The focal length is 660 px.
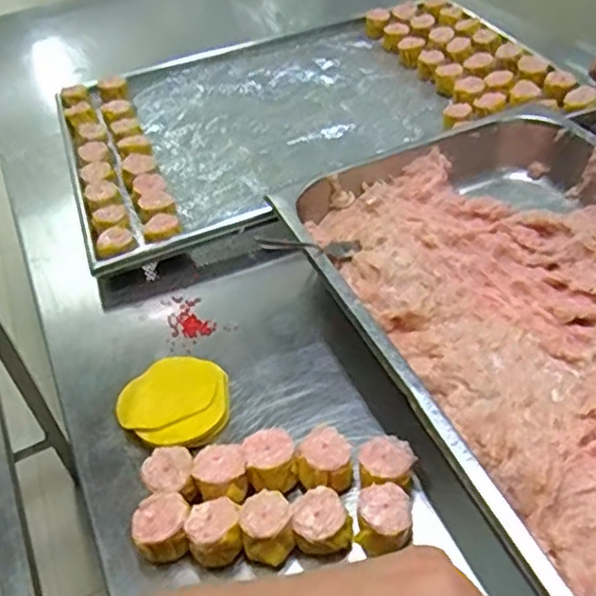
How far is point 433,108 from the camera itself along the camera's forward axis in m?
0.849

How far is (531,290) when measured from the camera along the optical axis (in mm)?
562

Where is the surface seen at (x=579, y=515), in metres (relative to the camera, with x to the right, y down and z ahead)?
(0.167, 0.129, 0.392)

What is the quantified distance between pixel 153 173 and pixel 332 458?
442 mm

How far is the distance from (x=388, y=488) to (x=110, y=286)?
0.366m

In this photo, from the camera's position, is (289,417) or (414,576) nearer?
(414,576)

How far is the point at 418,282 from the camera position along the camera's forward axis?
0.549 m

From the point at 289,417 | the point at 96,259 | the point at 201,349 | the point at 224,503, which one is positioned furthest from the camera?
the point at 96,259

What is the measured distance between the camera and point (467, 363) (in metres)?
0.485

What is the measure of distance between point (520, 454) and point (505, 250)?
0.239 m

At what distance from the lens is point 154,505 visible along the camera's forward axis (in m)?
0.455

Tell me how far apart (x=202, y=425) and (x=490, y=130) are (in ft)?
1.393

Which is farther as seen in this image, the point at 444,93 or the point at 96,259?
the point at 444,93

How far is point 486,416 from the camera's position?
0.452 m

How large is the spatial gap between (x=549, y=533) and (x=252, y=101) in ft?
2.287

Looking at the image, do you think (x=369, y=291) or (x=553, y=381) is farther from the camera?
(x=369, y=291)

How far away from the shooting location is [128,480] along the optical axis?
50.0 cm

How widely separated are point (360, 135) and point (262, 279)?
10.47 inches

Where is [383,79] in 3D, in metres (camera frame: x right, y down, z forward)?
(0.121, -0.306, 0.922)

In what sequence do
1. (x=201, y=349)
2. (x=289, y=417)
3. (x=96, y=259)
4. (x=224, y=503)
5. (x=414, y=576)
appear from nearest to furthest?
(x=414, y=576), (x=224, y=503), (x=289, y=417), (x=201, y=349), (x=96, y=259)

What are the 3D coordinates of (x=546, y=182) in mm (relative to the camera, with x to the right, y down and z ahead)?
(270, -125, 711)

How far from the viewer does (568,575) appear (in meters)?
0.371

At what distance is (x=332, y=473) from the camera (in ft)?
1.518
